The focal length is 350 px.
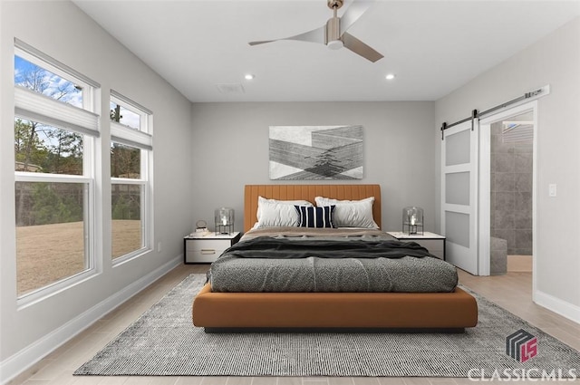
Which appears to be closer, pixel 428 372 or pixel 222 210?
pixel 428 372

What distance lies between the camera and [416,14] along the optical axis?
282 centimetres

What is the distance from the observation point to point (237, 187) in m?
5.58

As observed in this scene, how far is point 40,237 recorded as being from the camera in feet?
8.11

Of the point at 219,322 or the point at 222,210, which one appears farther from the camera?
the point at 222,210

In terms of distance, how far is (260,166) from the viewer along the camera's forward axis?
557 centimetres

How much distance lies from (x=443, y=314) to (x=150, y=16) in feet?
10.7

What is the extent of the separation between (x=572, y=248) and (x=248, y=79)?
3.76 meters

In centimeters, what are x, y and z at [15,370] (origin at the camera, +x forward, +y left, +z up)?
(208, 163, -106)

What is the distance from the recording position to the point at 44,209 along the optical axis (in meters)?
2.53

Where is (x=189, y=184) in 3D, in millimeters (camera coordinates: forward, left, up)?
(5523, 1584, 129)

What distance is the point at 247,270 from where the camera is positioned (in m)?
2.67

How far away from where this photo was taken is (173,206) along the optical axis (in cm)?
484

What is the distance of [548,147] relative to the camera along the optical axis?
10.6 ft

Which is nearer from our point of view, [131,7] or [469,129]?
[131,7]

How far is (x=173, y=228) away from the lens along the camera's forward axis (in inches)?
191

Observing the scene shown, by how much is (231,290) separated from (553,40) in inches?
140

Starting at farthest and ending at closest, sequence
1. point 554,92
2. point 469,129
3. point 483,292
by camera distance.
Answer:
point 469,129
point 483,292
point 554,92

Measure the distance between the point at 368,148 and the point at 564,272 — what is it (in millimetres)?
3068

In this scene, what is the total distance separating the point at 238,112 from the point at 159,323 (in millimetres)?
3587

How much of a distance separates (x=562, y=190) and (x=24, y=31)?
428cm

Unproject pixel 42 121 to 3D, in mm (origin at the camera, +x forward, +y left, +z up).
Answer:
(2361, 1676, 478)

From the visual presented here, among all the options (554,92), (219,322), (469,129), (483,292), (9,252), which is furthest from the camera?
(469,129)
